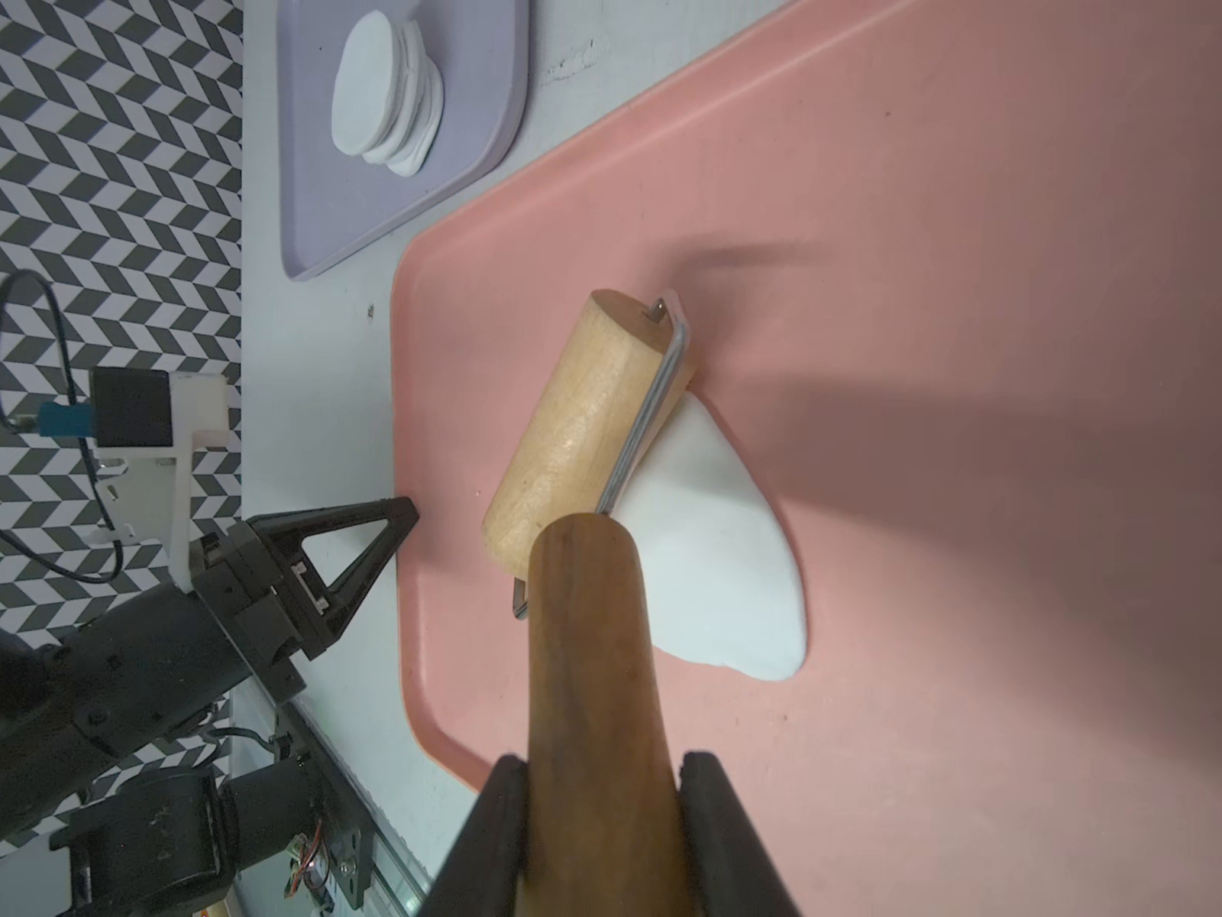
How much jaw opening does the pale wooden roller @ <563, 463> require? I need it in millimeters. 33 mm
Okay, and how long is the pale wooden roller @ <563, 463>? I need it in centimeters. 10.0 cm
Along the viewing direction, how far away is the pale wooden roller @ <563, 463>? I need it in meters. 0.171 m
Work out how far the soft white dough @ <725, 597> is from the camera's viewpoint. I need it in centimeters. 17.2 cm
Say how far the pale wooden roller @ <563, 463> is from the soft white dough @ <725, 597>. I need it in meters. 0.068 m
